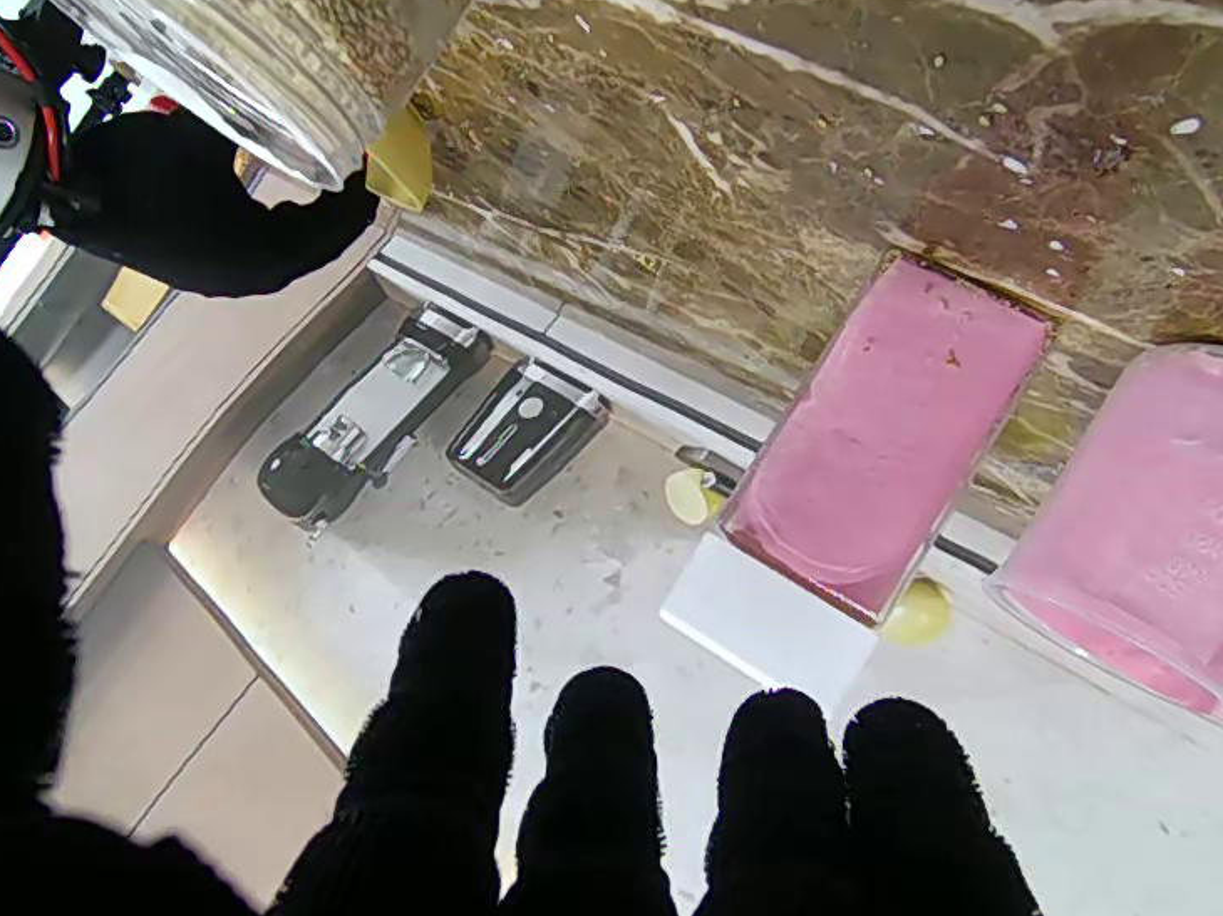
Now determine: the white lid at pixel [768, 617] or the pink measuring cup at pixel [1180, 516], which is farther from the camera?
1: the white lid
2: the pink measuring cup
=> 1
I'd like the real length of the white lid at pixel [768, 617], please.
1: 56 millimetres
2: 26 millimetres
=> 1
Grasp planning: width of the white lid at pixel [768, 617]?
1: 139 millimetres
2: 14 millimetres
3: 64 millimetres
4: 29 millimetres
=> 4
